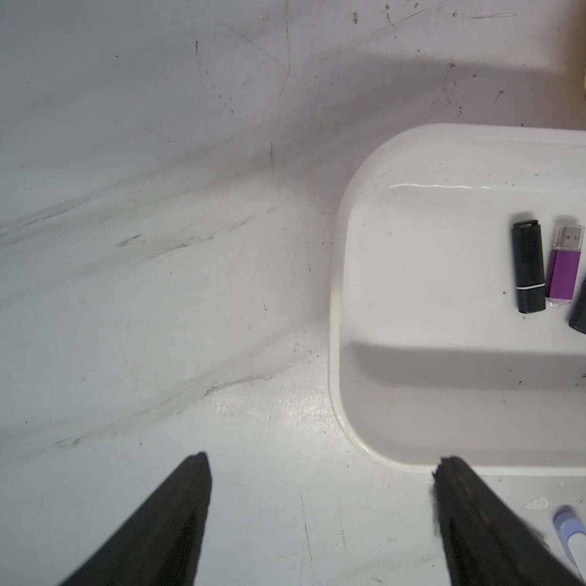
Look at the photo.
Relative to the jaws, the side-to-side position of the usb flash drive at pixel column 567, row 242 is 15.9 cm right.
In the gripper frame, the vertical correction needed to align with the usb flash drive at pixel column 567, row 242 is 1.5 cm up.
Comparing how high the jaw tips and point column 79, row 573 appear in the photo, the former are higher.
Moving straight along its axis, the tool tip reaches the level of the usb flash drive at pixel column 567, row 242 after 14.5 cm.
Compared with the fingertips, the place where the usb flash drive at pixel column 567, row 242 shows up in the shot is higher.
